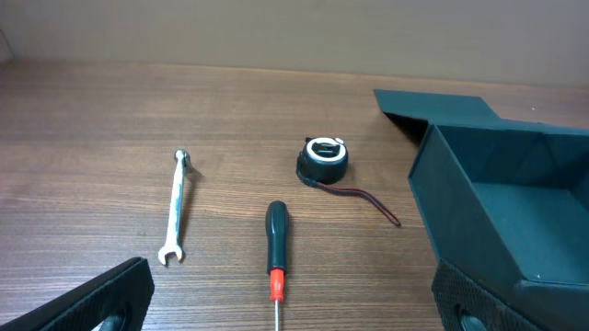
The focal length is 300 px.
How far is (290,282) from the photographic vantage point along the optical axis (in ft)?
0.825

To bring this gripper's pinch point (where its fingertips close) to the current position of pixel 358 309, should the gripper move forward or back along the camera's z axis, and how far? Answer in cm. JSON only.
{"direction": "forward", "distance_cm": 14.2}

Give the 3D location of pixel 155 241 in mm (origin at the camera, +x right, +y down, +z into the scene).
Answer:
(-129, 69, 275)

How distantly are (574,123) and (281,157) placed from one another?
0.498m

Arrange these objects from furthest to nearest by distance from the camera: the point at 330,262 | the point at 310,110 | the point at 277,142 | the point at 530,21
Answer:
1. the point at 530,21
2. the point at 310,110
3. the point at 277,142
4. the point at 330,262

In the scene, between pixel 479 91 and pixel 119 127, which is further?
pixel 479 91

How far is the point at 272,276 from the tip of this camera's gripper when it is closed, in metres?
0.159

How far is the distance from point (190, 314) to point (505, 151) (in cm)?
35.7

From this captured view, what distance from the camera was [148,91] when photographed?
0.494 meters

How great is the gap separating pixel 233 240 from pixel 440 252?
19.2 centimetres

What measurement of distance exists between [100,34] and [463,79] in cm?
71.5

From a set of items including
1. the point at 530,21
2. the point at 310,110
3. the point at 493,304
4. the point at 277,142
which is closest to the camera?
the point at 493,304

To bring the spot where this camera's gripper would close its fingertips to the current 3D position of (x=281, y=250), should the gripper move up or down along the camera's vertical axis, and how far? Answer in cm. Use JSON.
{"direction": "down", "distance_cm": 3.9}

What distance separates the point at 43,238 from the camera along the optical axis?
271mm

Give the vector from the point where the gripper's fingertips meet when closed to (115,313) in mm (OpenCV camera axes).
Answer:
(-46, 5, -17)

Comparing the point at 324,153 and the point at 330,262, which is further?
the point at 324,153

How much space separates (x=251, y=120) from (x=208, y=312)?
10.93 inches

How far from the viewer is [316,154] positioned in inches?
13.19

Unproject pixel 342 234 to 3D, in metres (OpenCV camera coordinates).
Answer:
(0.047, 0.067, 0.292)

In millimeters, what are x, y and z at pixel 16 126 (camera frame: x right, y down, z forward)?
(-379, -55, 402)

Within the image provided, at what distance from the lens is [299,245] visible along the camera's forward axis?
0.921ft

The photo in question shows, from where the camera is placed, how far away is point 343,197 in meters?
0.332

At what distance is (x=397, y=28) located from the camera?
548mm

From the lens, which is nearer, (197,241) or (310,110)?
(197,241)

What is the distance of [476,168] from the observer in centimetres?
34.7

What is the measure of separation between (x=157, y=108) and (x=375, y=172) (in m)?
0.337

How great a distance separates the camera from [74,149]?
1.216 ft
